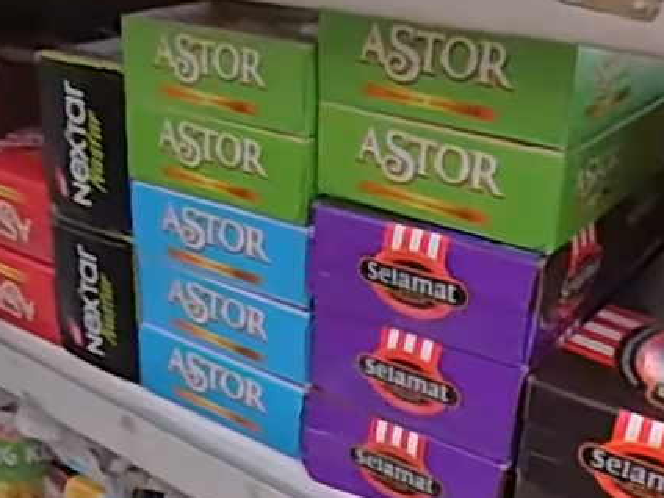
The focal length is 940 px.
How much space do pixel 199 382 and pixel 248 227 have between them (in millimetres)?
77

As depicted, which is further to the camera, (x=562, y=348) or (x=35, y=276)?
(x=35, y=276)

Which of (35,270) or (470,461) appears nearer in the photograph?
(470,461)

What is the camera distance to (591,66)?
269mm

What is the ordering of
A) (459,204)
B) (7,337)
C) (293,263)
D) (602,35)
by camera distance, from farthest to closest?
(7,337) > (293,263) > (459,204) > (602,35)

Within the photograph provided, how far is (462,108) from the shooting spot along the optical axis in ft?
0.917

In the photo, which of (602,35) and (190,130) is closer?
(602,35)

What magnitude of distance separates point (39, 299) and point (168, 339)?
0.274ft

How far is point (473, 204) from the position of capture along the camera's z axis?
0.286 m

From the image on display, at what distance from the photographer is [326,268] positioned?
1.043 ft

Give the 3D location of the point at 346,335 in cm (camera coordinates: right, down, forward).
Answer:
(0.5, 3.0, 32.0)

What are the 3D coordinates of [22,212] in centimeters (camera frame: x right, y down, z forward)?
(-13.8, -1.6, 41.3)

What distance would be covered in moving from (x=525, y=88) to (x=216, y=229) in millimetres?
133

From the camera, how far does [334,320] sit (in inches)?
12.70

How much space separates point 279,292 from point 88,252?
3.97 inches

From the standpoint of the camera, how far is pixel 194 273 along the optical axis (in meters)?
0.363

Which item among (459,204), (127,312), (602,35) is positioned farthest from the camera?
(127,312)

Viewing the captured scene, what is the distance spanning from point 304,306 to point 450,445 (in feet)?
0.231

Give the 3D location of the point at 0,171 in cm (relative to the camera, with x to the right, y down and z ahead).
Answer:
(-15.2, -3.6, 42.7)

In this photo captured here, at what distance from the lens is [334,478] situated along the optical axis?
34.4 cm

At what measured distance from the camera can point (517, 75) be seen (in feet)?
0.872

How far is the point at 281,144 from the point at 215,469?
0.130 metres

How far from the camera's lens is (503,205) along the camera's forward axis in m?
0.280
